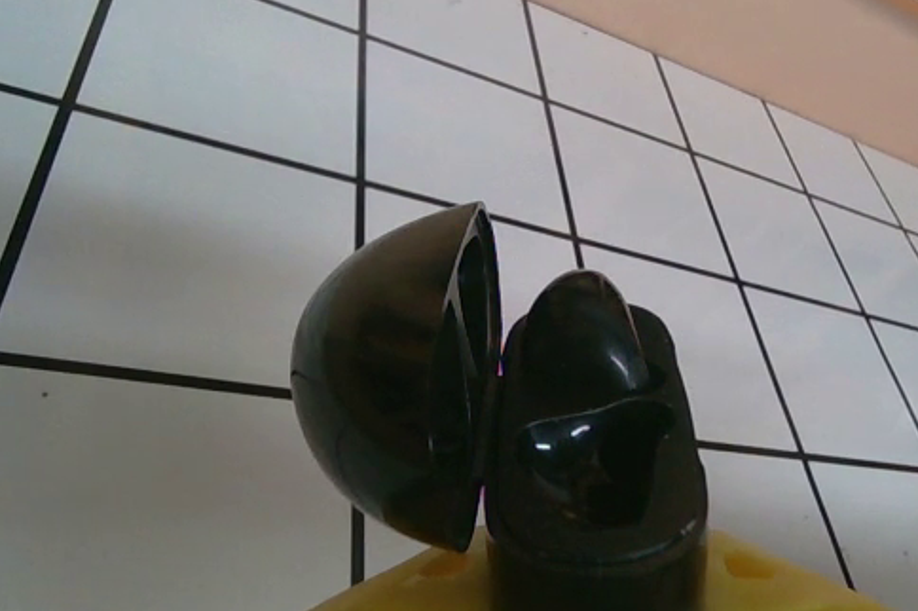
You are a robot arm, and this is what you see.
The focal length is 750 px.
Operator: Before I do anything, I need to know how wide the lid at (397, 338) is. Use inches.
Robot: 0.8
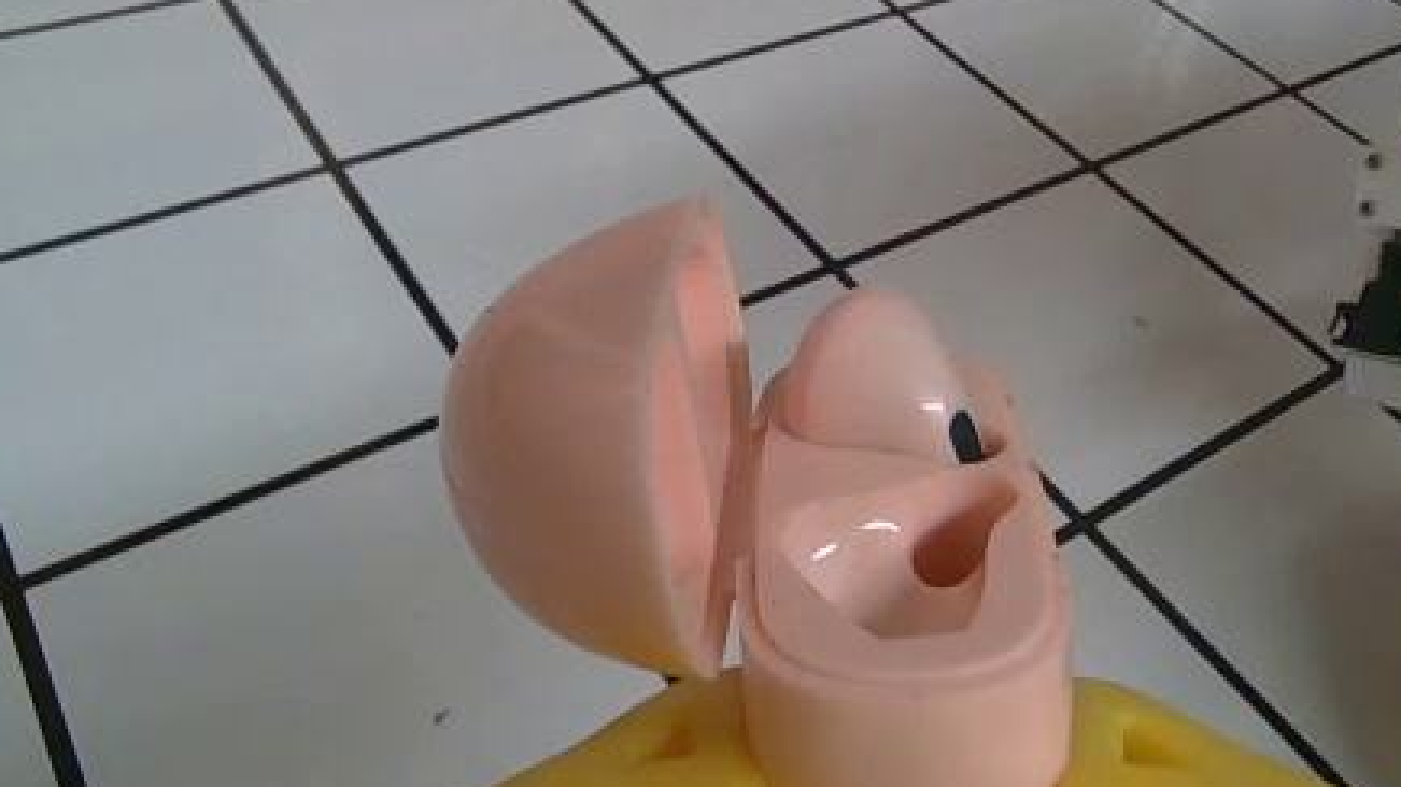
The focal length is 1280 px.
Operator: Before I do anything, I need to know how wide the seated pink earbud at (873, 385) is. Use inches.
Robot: 0.5
